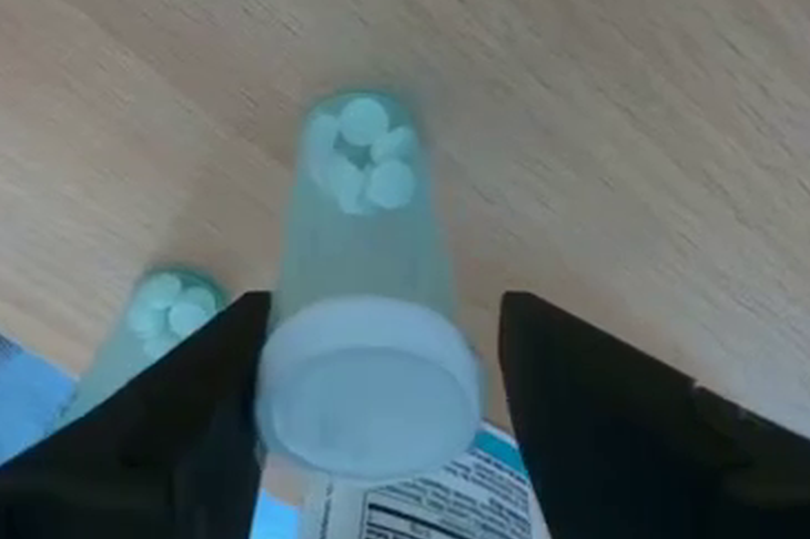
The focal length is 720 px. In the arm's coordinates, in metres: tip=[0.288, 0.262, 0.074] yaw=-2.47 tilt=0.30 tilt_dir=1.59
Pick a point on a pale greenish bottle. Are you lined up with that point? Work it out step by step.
Pale greenish bottle: pixel (362, 271)
Where the gripper would land: (402, 315)
Error right in the image ≈ -0.004 m
Error up in the image ≈ 0.020 m
Image right, in the arm's axes = (cos(yaw), sin(yaw)) = (cos(-2.47), sin(-2.47)) = (-0.783, -0.622)
Image up, in the arm's axes = (-sin(yaw), cos(yaw)) = (0.622, -0.783)
Move = error right × image right + error up × image up = -0.004 × (-0.783, -0.622) + 0.020 × (0.622, -0.783) = (0.016, -0.013) m
Target = tip + move = (0.288, 0.262) + (0.016, -0.013) = (0.304, 0.249) m
Length of the move = √(0.016² + (-0.013)²) = 0.021 m
Lined up (within 0.02 m)? 0.021 ≥ 0.02, so no
